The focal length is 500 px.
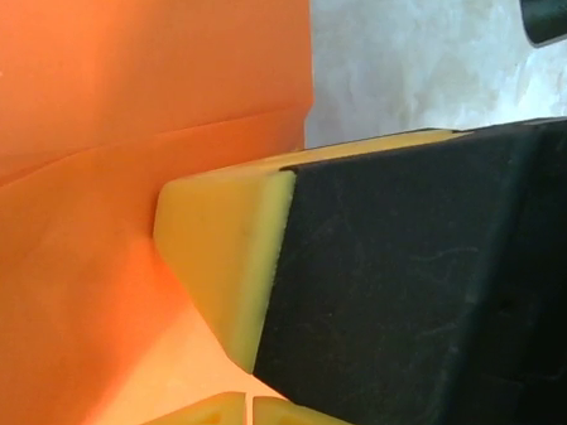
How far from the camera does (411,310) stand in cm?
7.4

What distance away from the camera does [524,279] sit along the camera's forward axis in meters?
0.074

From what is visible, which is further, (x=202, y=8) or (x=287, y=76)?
(x=287, y=76)

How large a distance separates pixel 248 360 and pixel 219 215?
0.085ft

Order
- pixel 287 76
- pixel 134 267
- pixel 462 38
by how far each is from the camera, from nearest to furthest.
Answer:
pixel 134 267, pixel 287 76, pixel 462 38

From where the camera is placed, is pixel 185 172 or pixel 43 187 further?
pixel 185 172

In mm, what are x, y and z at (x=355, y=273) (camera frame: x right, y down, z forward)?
(11, 9, 77)

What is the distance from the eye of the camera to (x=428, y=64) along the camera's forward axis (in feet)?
0.638

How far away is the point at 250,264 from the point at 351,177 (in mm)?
22

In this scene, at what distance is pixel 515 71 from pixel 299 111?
0.169 meters

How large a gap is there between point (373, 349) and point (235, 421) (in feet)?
0.080

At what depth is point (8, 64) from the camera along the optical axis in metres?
0.084

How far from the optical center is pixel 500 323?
0.244ft

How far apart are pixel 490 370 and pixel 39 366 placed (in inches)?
3.14

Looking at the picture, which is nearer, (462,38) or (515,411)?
(515,411)

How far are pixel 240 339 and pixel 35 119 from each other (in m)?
0.054

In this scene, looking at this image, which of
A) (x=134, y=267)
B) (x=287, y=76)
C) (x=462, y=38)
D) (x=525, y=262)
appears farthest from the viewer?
(x=462, y=38)

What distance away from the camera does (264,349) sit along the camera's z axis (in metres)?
0.083

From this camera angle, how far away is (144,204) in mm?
107

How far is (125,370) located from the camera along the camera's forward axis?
10.6cm

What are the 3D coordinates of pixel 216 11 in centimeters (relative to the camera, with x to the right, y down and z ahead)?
(-1.6, -4.7, 11.8)

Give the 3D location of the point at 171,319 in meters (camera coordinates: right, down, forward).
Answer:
(-0.026, 0.025, 0.114)

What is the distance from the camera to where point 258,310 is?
0.083 m
